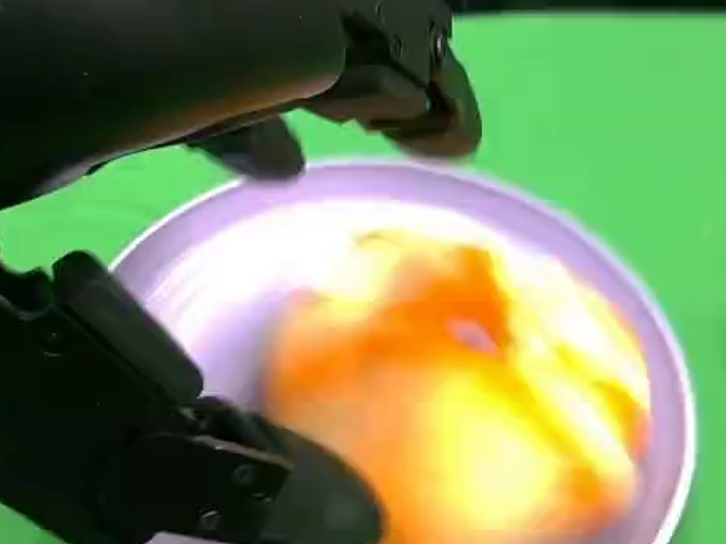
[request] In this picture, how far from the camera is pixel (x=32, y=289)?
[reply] 0.078 m
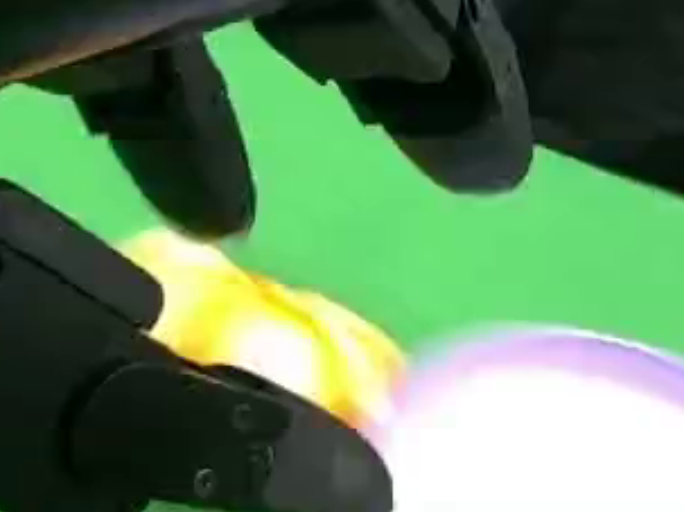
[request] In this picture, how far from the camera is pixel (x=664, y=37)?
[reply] 0.770 m
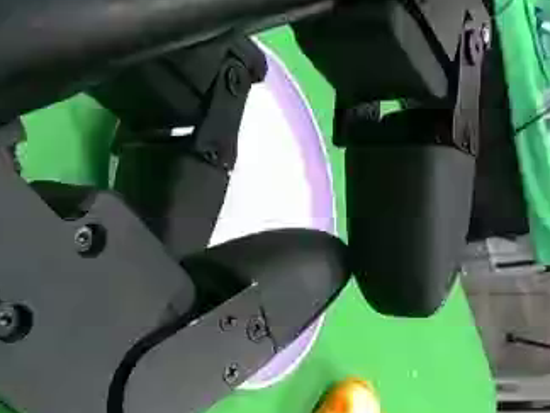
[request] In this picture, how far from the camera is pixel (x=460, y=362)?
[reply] 0.743 m
